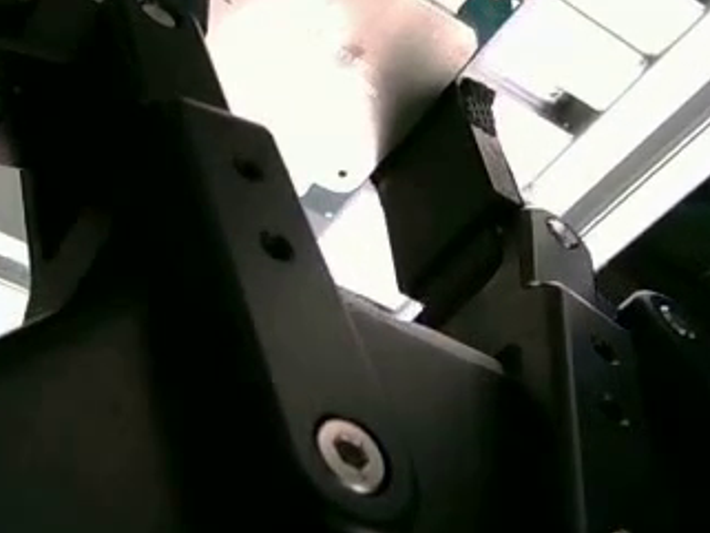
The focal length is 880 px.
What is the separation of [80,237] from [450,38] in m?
0.081

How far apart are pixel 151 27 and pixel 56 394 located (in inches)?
2.20

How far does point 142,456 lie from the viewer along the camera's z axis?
0.069m

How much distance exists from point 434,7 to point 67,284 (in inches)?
3.26

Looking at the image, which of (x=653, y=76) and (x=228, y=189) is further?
(x=653, y=76)

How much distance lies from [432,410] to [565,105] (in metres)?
0.141

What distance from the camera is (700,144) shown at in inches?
8.72

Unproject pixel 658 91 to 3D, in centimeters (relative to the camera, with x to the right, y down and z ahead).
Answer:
(7.0, -4.1, 21.2)

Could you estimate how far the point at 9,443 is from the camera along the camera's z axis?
0.063m

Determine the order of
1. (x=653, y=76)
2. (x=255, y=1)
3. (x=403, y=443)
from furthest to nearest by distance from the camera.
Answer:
(x=653, y=76) → (x=255, y=1) → (x=403, y=443)

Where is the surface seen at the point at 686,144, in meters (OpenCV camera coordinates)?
(0.080, -0.030, 0.221)

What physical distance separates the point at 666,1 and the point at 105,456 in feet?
0.566

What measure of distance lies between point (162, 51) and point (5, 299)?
159 mm

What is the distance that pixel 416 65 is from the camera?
0.155 meters

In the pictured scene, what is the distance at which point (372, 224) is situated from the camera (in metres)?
0.240

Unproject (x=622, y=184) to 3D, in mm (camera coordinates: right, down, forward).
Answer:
(67, -21, 230)

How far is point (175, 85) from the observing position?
10.0 centimetres

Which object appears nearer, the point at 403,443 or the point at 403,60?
the point at 403,443

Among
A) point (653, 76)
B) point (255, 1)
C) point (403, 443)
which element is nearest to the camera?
point (403, 443)

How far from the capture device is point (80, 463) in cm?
6.5

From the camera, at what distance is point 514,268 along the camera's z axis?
5.02 inches

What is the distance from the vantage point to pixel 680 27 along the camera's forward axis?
202mm
